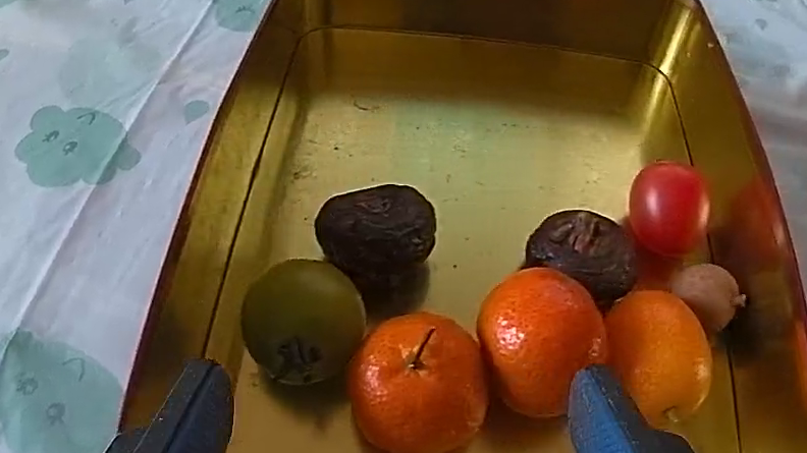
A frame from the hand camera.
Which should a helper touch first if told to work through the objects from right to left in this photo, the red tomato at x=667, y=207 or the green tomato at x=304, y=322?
the red tomato

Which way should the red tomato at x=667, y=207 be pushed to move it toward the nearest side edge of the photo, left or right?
right

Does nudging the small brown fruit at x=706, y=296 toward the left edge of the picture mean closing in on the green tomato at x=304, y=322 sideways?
yes

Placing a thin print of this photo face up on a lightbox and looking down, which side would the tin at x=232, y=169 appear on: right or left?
left

